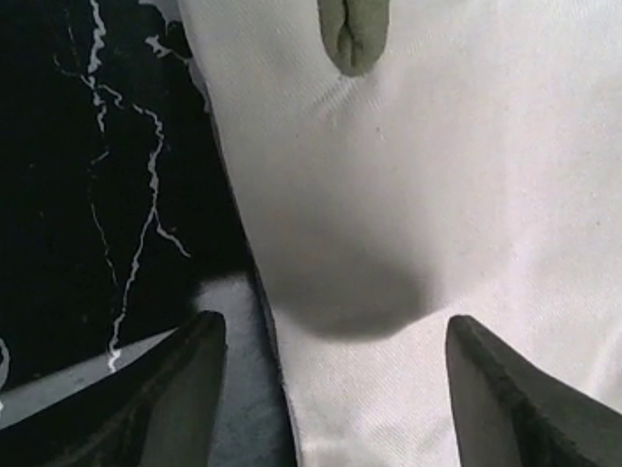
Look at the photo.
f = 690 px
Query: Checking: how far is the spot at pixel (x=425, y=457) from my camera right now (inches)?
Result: 7.1 in
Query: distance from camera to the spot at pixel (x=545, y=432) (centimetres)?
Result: 8.1 cm
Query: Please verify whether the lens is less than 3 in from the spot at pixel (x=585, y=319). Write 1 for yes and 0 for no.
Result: 0
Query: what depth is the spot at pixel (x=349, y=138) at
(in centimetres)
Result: 13.0 cm
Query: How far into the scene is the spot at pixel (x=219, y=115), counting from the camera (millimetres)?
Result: 127 mm
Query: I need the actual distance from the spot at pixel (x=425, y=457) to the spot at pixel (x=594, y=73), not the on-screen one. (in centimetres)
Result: 10.4 cm
